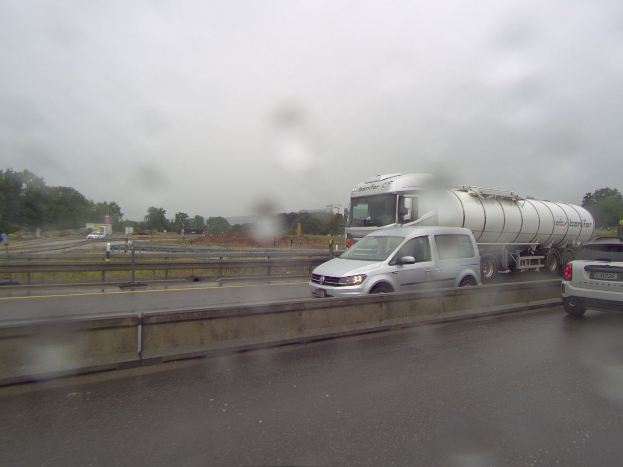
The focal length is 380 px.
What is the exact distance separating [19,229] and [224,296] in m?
78.7

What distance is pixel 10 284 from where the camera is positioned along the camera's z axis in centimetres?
1008

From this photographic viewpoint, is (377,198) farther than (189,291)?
Yes

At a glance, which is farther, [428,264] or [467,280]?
[467,280]

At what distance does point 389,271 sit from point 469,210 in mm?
8147

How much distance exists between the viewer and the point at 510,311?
808cm

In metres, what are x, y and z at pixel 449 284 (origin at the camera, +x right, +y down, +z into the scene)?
(2.64, 0.94, 7.48)

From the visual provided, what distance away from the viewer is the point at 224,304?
13.9 metres

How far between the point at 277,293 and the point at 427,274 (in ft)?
13.2

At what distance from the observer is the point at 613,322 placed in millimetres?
6649

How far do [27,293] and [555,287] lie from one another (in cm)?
1168

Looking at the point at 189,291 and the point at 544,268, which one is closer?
the point at 544,268

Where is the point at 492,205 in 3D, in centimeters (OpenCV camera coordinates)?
(699, -104, 1524)

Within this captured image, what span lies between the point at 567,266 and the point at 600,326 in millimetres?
1080

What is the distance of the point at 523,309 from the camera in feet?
25.6

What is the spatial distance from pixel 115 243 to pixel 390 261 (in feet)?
110

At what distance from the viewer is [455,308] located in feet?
24.5

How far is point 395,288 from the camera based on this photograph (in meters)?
7.68

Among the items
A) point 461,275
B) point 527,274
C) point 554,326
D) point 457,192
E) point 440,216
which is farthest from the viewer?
point 457,192

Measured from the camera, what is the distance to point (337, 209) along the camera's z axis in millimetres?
13632

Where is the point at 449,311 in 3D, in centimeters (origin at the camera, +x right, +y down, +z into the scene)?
(258, 141, 734)

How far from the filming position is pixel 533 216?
1667cm

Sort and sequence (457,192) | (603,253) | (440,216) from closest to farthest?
(603,253)
(440,216)
(457,192)
